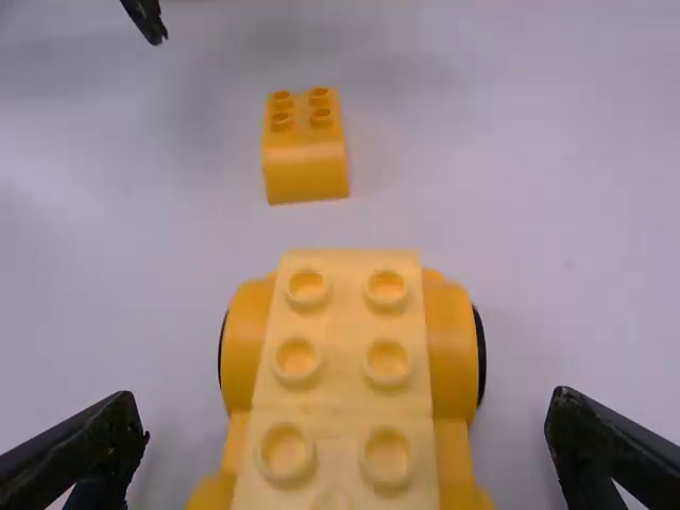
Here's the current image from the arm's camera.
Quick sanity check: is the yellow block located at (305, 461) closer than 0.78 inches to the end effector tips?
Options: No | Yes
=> No
